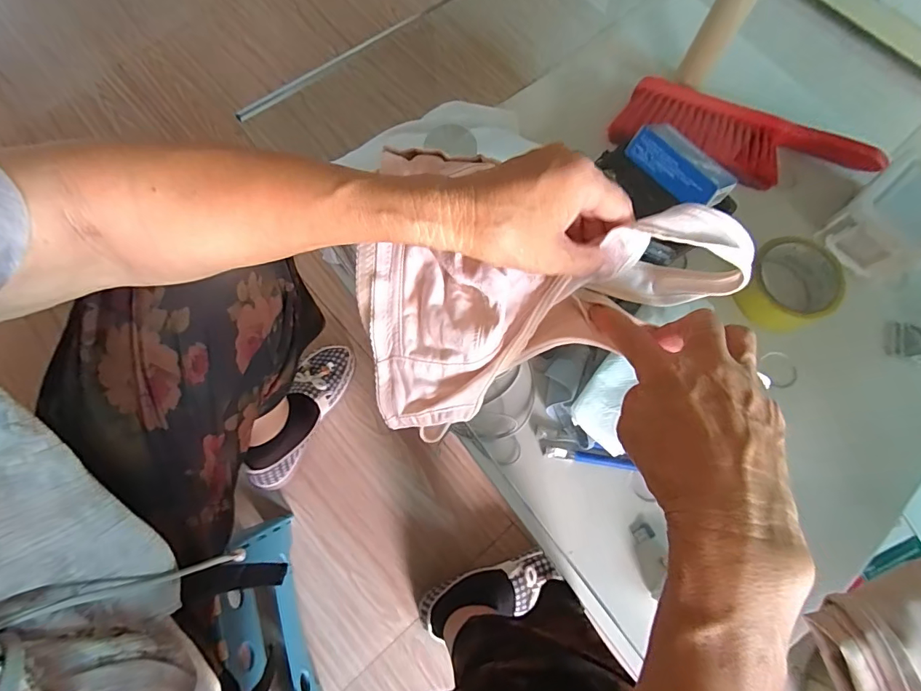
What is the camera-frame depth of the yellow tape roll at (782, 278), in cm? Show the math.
Opposite edges: (733, 296), (844, 296)
True size parallel to the image plane ≈ 12.3 cm
Size in the image = 844 - 733 = 111 px
Focal length ≈ 460 px
Depth = focal length × true size / size in the image = 460 × 12.3 / 111 = 51.0 cm
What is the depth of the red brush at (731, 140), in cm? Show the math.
Opposite edges: (632, 91), (883, 171)
True size parallel to the image plane ≈ 32.4 cm
Size in the image = √((883 - 632)² + (171 - 91)²) = 263 px
Depth = focal length × true size / size in the image = 460 × 32.4 / 263 = 56.7 cm
